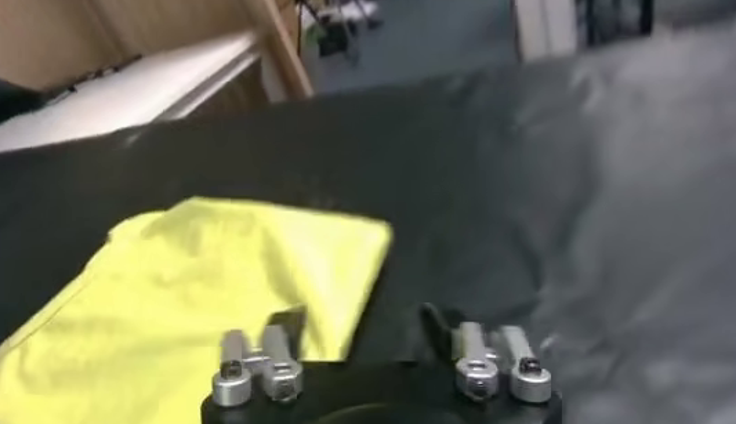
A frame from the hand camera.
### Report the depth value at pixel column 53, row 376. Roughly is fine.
~277 millimetres

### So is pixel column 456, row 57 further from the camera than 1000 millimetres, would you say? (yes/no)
Yes

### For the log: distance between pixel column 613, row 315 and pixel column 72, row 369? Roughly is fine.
~318 millimetres

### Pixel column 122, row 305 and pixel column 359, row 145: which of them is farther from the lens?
Pixel column 359, row 145

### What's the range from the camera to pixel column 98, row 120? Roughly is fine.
~967 millimetres

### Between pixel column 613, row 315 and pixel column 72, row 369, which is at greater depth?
Pixel column 72, row 369

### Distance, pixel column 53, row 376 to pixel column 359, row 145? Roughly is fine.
~319 millimetres

